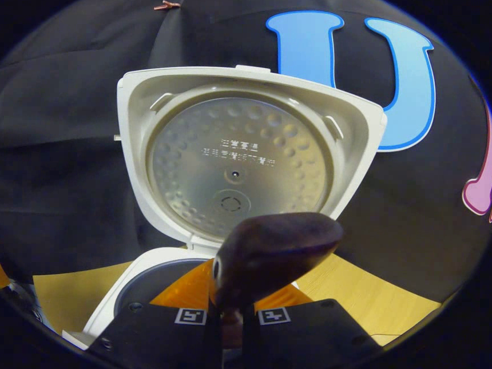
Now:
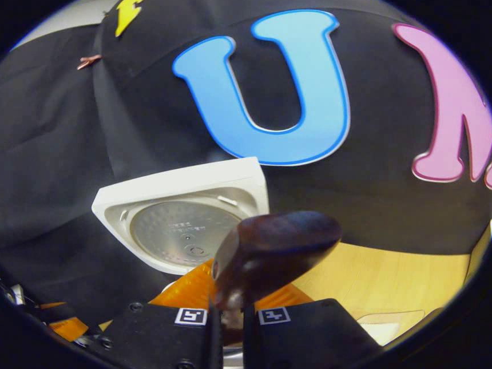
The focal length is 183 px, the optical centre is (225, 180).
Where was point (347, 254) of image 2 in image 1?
[350, 272]
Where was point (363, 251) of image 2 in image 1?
[365, 274]
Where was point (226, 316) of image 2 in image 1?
on the gripper
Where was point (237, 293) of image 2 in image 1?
on the gripper
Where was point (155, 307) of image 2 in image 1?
on the gripper
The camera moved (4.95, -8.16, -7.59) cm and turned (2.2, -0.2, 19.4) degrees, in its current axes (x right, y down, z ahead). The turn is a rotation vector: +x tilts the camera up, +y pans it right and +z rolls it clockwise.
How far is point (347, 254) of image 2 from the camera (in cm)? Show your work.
Same point in image 1: (350, 272)
Lens distortion: too large to triangulate
Depth by eye ≈ 40.9 cm
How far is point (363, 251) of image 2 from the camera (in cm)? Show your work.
Same point in image 1: (365, 274)
Lens distortion: too large to triangulate
Depth by eye ≈ 38.9 cm
